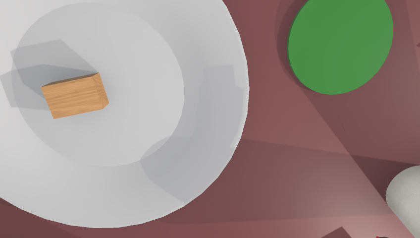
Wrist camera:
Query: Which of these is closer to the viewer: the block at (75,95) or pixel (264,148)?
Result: the block at (75,95)
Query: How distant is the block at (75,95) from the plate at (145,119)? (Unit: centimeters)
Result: 5.7 centimeters
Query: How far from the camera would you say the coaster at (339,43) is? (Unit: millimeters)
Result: 225 millimeters
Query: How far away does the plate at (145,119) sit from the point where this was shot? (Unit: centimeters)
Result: 23.4 centimeters
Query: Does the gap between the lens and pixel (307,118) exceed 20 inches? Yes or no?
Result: no
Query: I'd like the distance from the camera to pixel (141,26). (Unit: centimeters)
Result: 20.9 centimeters
